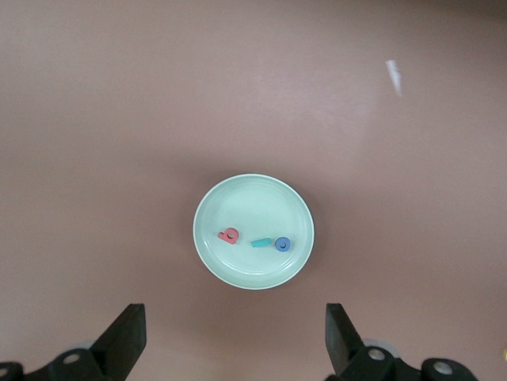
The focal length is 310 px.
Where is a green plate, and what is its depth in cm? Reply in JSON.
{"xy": [257, 205], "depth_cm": 51.3}
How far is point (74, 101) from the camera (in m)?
0.506
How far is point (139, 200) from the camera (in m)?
0.532
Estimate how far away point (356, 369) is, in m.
0.097
